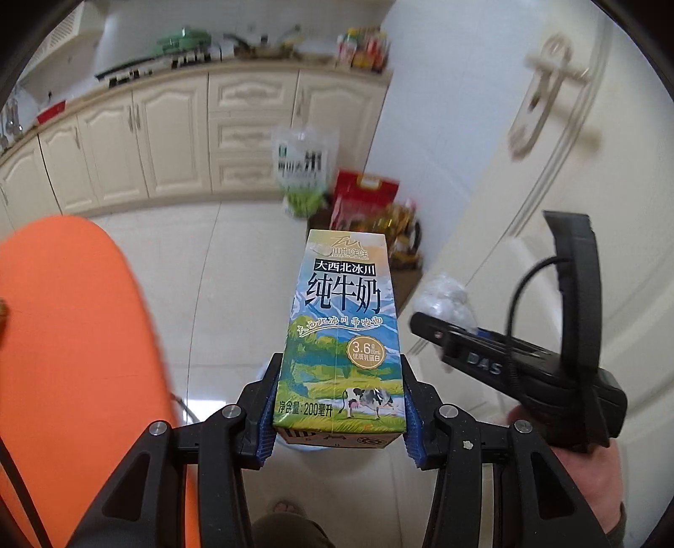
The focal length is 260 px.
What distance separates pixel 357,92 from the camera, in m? It's roughly 1.033 m from the lens.
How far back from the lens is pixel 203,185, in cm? Roughly 131.7 cm from the viewpoint.
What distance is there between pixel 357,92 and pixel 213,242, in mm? Roughly 1042 mm.
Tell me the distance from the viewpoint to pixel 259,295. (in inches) The depth is 44.0 in.
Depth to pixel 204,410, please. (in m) It's about 0.786 m away.
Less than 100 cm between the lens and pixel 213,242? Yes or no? no
